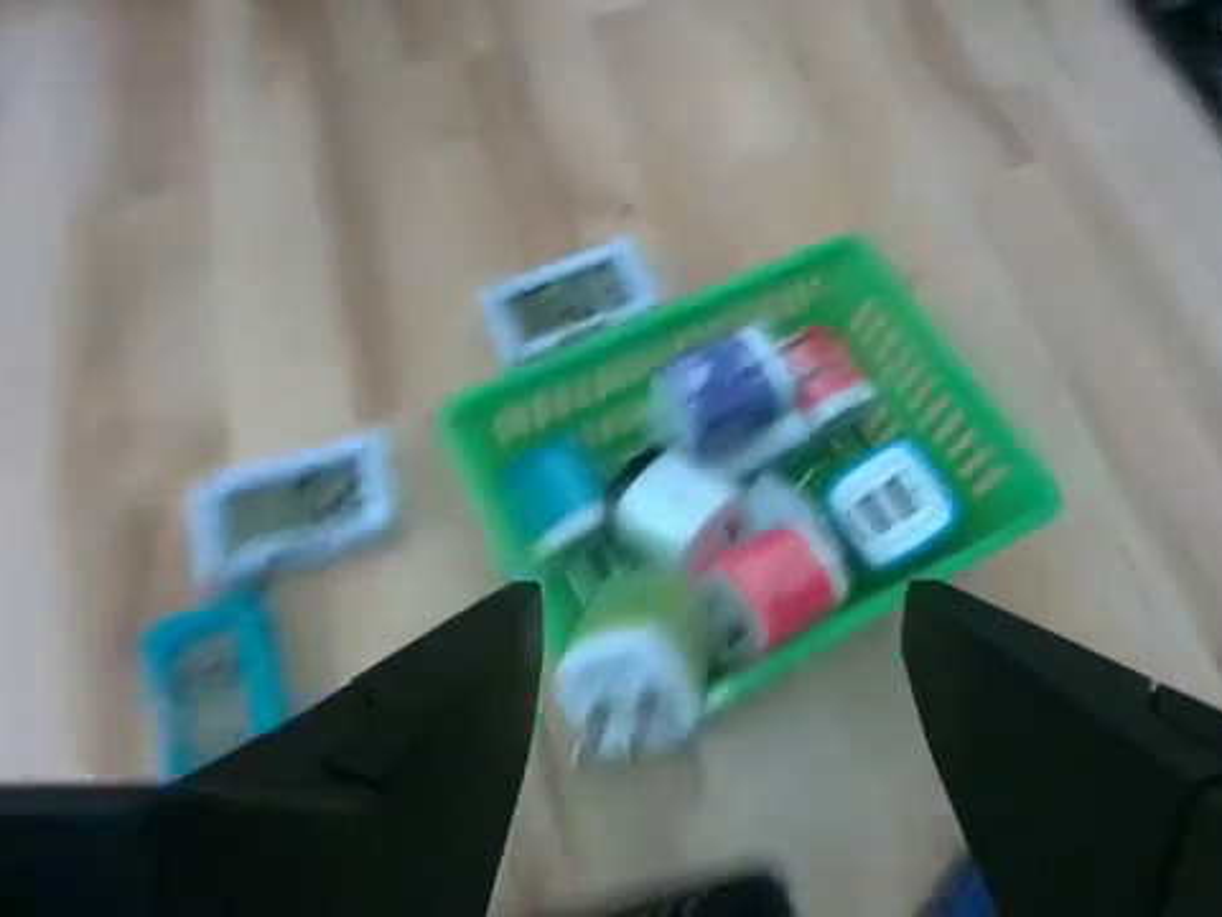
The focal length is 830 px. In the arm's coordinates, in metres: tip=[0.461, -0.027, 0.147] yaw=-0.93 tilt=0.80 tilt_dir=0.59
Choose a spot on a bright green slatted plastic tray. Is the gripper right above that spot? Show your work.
Bright green slatted plastic tray: pixel (576, 393)
Where the gripper would land: (683, 714)
Gap right in the picture ~ -0.029 m
Gap up in the picture ~ 0.102 m
Picture right, in the arm's axes = (cos(yaw), sin(yaw)) = (cos(-0.93), sin(-0.93)) = (0.598, -0.802)
Picture up, in the arm's axes = (-sin(yaw), cos(yaw)) = (0.802, 0.598)
Move = gap right * picture right + gap up * picture up = -0.029 * (0.598, -0.802) + 0.102 * (0.802, 0.598) = (0.064, 0.084) m
Goal = tip + move = (0.461, -0.027) + (0.064, 0.084) = (0.525, 0.057) m
Distance to move = sqrt(0.064**2 + 0.084**2) = 0.106 m
Lined up (within 0.02 m)? 0.106 >= 0.02, so no
